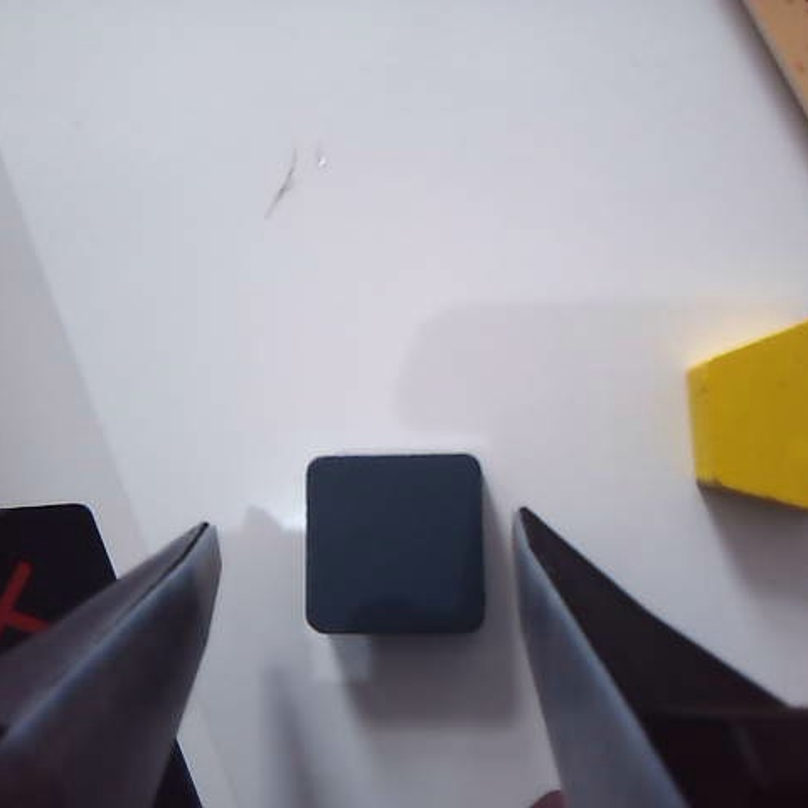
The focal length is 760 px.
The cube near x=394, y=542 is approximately 3 cm in width.
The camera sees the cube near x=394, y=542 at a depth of 14 cm.
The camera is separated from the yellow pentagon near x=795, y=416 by 13 cm.
